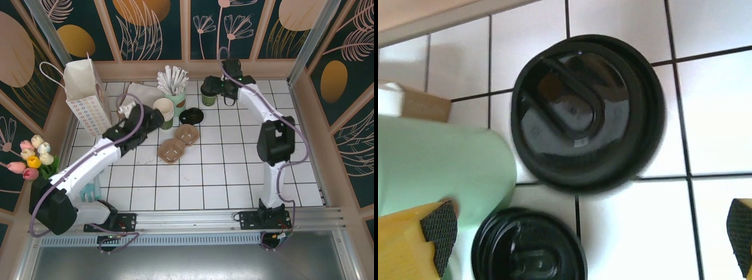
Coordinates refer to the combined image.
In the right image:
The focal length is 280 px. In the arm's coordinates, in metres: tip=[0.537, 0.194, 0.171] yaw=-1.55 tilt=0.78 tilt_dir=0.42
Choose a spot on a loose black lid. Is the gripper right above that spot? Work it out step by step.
Loose black lid: pixel (527, 259)
Going straight down, the gripper lands at: (656, 193)
Error right in the picture ≈ -0.109 m
Error up in the picture ≈ -0.054 m
Picture right, in the arm's axes = (cos(yaw), sin(yaw)) = (cos(-1.55), sin(-1.55)) = (0.021, -1.000)
Picture up, in the arm's axes = (-sin(yaw), cos(yaw)) = (1.000, 0.021)
Move = error right × picture right + error up × picture up = -0.109 × (0.021, -1.000) + (-0.054) × (1.000, 0.021) = (-0.056, 0.108) m
New position = tip + move = (0.537, 0.194) + (-0.056, 0.108) = (0.481, 0.302) m
Length of the move = √((-0.056)² + 0.108²) = 0.122 m
Lined up (within 0.02 m)? 0.122 ≥ 0.02, so no
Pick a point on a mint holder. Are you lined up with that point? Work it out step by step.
Mint holder: pixel (427, 158)
Going straight down, the gripper lands at: (656, 193)
Error right in the picture ≈ -0.140 m
Error up in the picture ≈ 0.028 m
Picture right, in the arm's axes = (cos(yaw), sin(yaw)) = (cos(-1.55), sin(-1.55)) = (0.021, -1.000)
Picture up, in the arm's axes = (-sin(yaw), cos(yaw)) = (1.000, 0.021)
Move = error right × picture right + error up × picture up = -0.140 × (0.021, -1.000) + 0.028 × (1.000, 0.021) = (0.025, 0.141) m
New position = tip + move = (0.537, 0.194) + (0.025, 0.141) = (0.562, 0.335) m
Length of the move = √(0.025² + 0.141²) = 0.143 m
Lined up (within 0.02 m)? 0.143 ≥ 0.02, so no
